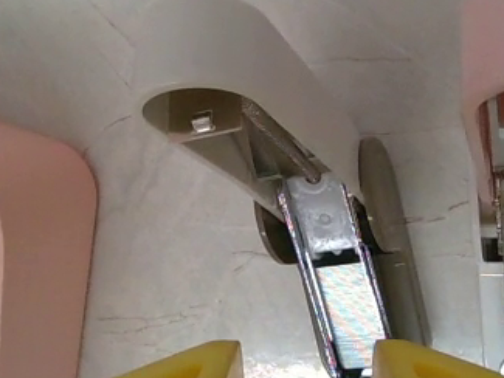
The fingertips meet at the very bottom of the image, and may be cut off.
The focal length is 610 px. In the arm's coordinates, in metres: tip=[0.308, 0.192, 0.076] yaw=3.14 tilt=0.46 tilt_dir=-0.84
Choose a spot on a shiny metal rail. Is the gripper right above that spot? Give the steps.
Shiny metal rail: pixel (334, 298)
Spot straight below the gripper: (367, 276)
Error right in the image ≈ -0.008 m
Error up in the image ≈ -0.006 m
Image right, in the arm's axes = (cos(yaw), sin(yaw)) = (cos(3.14), sin(3.14)) = (-1.000, 0.002)
Image up, in the arm's axes = (-sin(yaw), cos(yaw)) = (-0.002, -1.000)
Move = error right × image right + error up × image up = -0.008 × (-1.000, 0.002) + (-0.006) × (-0.002, -1.000) = (0.008, 0.006) m
New position = tip + move = (0.308, 0.192) + (0.008, 0.006) = (0.316, 0.198) m
Distance to move = √(0.008² + 0.006²) = 0.010 m
Lined up (within 0.02 m)? 0.010 < 0.02, so yes
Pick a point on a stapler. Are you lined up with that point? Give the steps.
Stapler: pixel (248, 65)
Spot straight below the gripper: (367, 276)
Error right in the image ≈ -0.007 m
Error up in the image ≈ 0.047 m
Image right, in the arm's axes = (cos(yaw), sin(yaw)) = (cos(3.14), sin(3.14)) = (-1.000, 0.002)
Image up, in the arm's axes = (-sin(yaw), cos(yaw)) = (-0.002, -1.000)
Move = error right × image right + error up × image up = -0.007 × (-1.000, 0.002) + 0.047 × (-0.002, -1.000) = (0.007, -0.047) m
New position = tip + move = (0.308, 0.192) + (0.007, -0.047) = (0.315, 0.145) m
Distance to move = √(0.007² + (-0.047)²) = 0.048 m
Lined up (within 0.02 m)? 0.048 ≥ 0.02, so no
